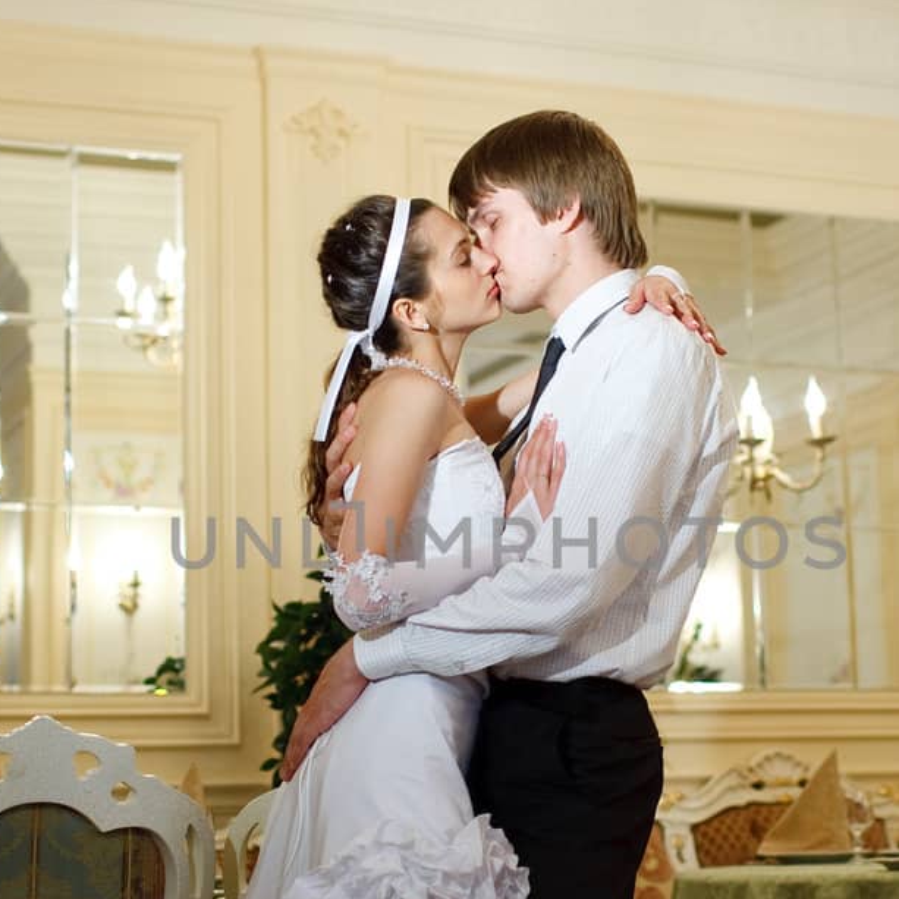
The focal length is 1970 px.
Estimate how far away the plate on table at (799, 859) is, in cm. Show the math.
Edges: (753, 861), (856, 859)
Physical span ≈ 22.1 cm
Span in the image = √((856 − 753)² + (861 − 859)²) = 103 px
Distance = focal length × physical span / span in the image = 1970 × 22.1 / 103 = 422.7 cm
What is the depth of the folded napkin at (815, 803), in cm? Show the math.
Edges: (829, 753), (829, 858)
Physical span ≈ 23.4 cm
Span in the image = 858 − 753 = 105 px
Distance = focal length × physical span / span in the image = 1970 × 23.4 / 105 = 439.0 cm
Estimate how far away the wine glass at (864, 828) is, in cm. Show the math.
Edges: (848, 786), (856, 860)
Physical span ≈ 21.7 cm
Span in the image = √((856 − 848)² + (860 − 786)²) = 74 px
Distance = focal length × physical span / span in the image = 1970 × 21.7 / 74 = 577.7 cm
